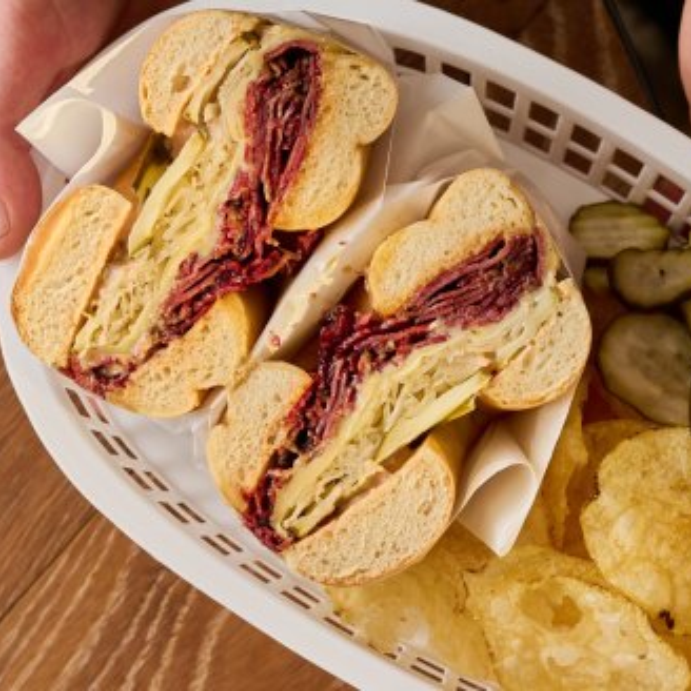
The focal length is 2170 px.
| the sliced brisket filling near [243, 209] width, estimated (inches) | 1 |
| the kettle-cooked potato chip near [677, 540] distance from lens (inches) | 23 |
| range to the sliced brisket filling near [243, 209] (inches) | 23 |
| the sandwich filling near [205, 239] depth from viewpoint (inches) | 24 |
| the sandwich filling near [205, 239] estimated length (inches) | 4 |
